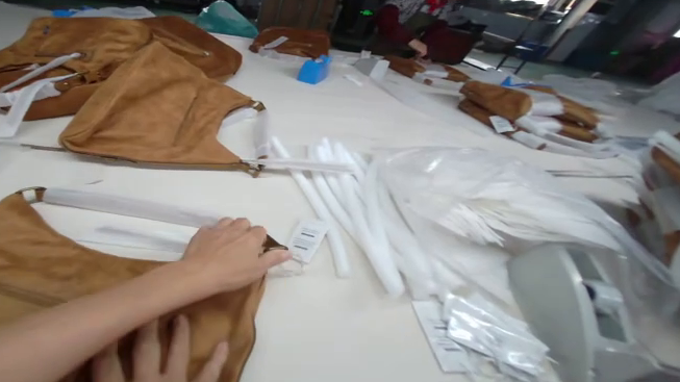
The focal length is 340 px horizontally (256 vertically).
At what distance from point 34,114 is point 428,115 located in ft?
3.39

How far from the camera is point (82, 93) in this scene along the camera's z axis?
1.856 feet

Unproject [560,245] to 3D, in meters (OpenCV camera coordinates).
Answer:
(0.293, 0.091, 0.553)

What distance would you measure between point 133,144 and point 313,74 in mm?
840

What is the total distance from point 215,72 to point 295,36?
0.80 meters

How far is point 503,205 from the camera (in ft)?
1.92

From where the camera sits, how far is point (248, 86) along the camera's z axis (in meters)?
0.96

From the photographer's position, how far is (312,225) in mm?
544

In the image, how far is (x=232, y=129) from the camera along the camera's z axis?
734mm

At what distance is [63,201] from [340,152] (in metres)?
0.50

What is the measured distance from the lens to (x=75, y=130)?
0.47 metres

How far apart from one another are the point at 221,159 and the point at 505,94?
1013 millimetres

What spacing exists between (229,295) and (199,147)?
35.1 centimetres

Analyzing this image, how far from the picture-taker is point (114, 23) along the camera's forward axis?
26.30 inches

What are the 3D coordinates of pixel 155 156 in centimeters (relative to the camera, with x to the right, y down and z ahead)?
(-31.1, -7.4, 51.7)

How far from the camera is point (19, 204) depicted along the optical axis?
0.38 metres

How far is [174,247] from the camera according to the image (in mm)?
423

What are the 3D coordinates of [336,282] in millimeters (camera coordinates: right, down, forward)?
(-10, 157, 486)
